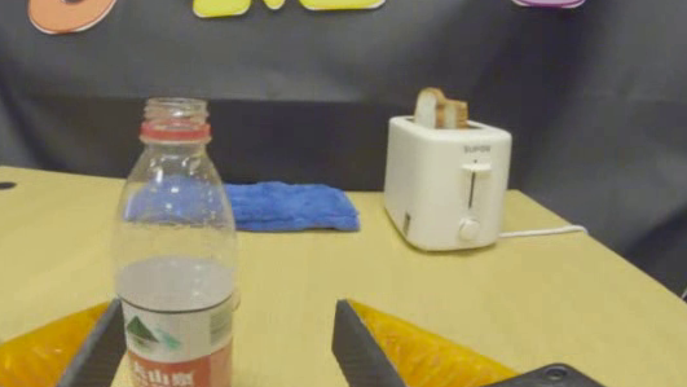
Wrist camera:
Input: Which is nearest the camera out of the spot at <566, 61> and the spot at <294, 346>?
Output: The spot at <294, 346>
Input: Would you say the spot at <498, 79> is behind the spot at <536, 238>, depth-wise, from the camera's view?
Output: Yes
Input: which is deeper the spot at <506, 232> or the spot at <461, 150>
Output: The spot at <506, 232>
